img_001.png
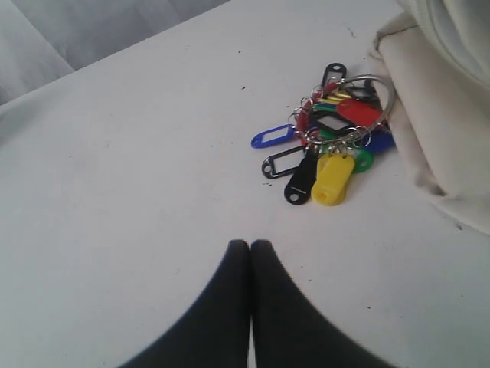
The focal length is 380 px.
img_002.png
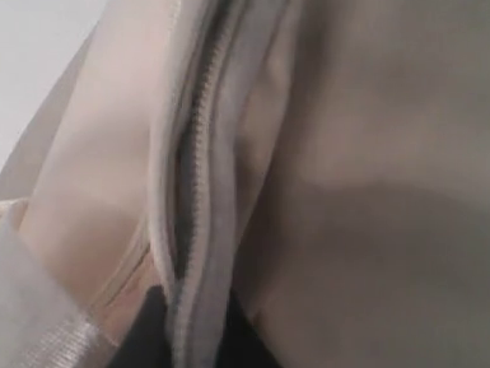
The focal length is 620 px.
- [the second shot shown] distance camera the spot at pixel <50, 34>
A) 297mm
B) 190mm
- A
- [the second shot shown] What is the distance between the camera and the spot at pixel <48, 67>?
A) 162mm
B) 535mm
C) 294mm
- C
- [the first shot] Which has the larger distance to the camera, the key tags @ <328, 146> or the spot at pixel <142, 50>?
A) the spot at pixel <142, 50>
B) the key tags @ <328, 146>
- A
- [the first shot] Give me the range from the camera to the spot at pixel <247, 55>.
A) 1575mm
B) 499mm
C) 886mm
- B
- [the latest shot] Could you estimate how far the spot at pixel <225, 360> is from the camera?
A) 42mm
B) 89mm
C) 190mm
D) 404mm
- B
